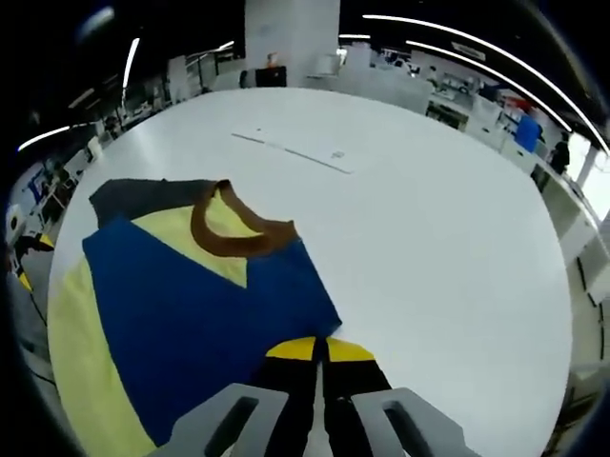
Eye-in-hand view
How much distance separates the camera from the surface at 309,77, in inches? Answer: The surface at 309,77 sits about 78.4 in away.
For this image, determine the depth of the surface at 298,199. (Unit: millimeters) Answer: Depth: 215 mm.
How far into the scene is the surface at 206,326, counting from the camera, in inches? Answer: Looks like 4.6 in.
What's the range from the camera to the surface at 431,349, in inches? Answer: Estimated at 4.6 in.
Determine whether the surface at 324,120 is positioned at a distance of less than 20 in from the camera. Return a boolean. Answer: true
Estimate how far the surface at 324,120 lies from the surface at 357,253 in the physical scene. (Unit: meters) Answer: Looks like 0.363 m.
